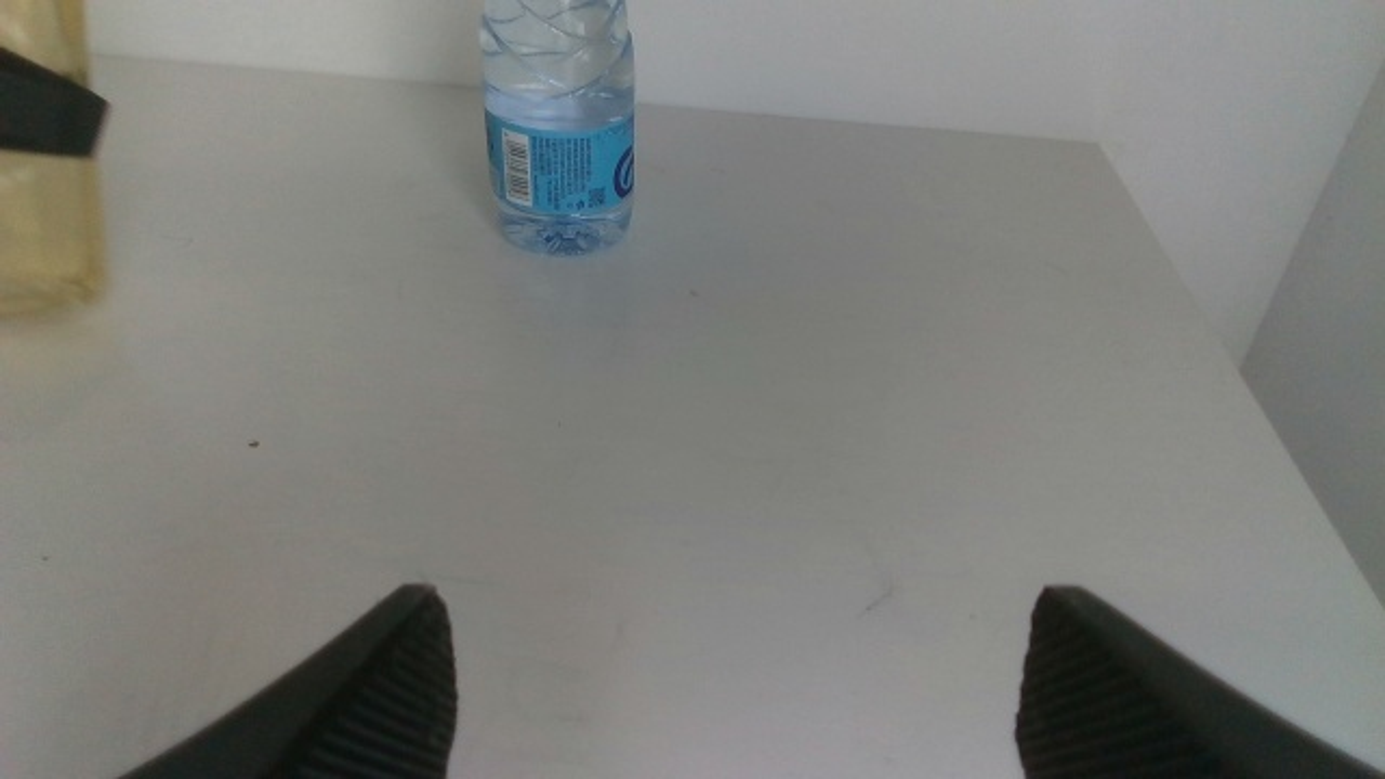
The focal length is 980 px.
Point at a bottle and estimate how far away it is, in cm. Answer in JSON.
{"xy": [555, 42], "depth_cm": 40.6}
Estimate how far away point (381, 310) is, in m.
0.416
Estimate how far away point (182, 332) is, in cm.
39.3
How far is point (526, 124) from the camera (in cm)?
42.1
